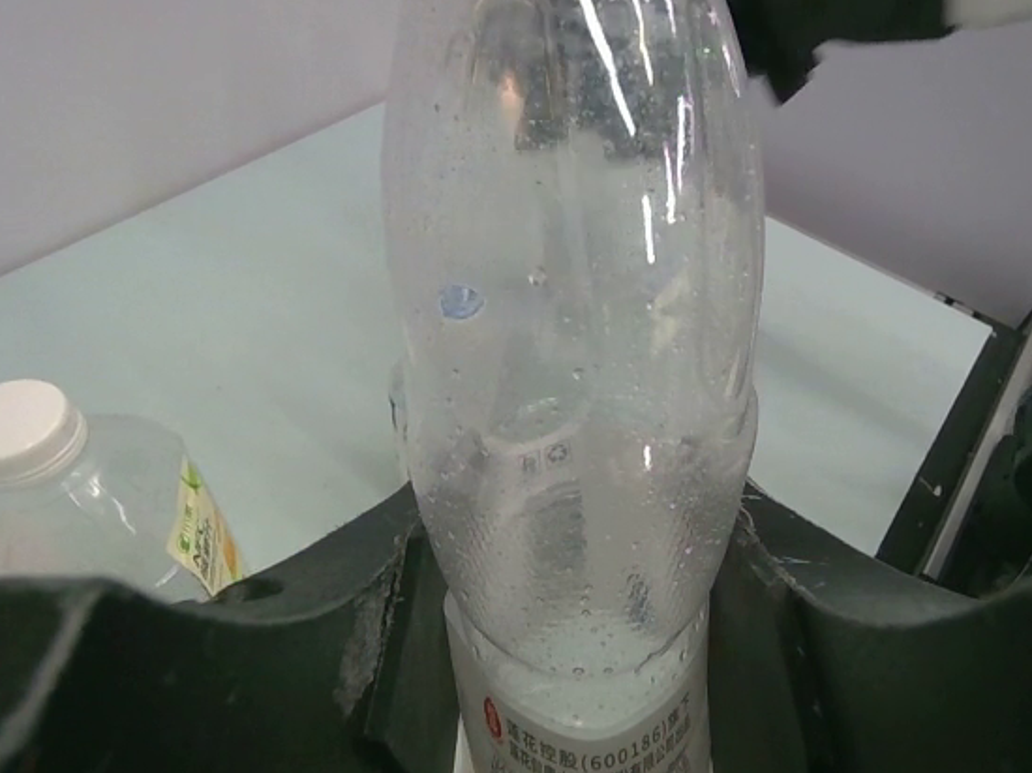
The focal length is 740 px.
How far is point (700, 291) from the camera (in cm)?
9.2
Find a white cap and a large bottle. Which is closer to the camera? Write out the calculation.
White cap: pixel (34, 426), depth ≈ 26.7 cm
Large bottle: pixel (573, 177), depth ≈ 8.8 cm
Depths: 8.8 < 26.7
Closer to the camera: large bottle
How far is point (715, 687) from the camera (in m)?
0.110
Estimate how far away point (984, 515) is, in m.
0.517
